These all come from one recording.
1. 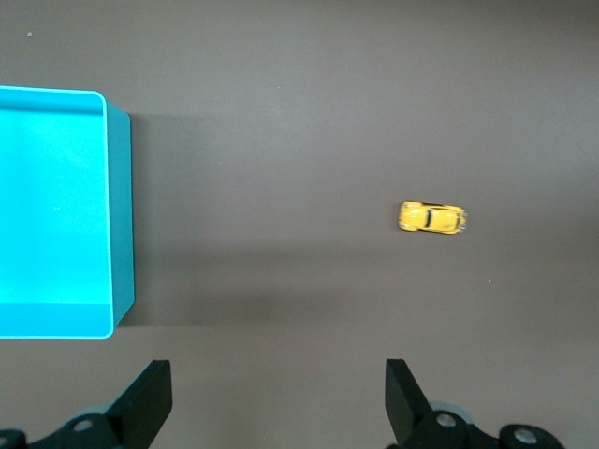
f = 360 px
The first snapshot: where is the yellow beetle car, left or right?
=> right
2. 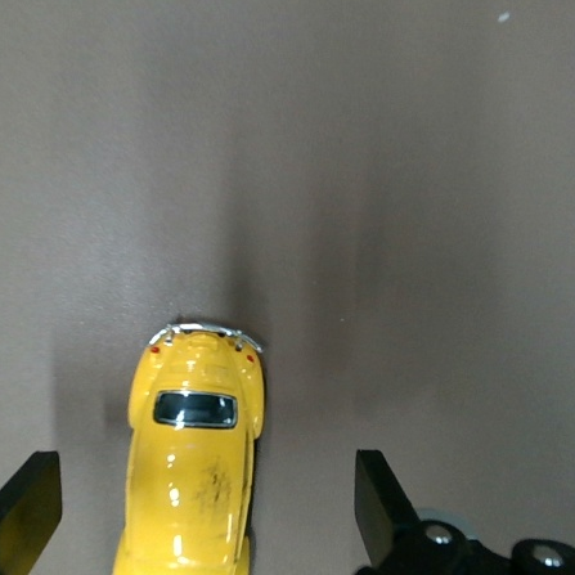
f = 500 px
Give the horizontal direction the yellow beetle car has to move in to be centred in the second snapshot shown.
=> right
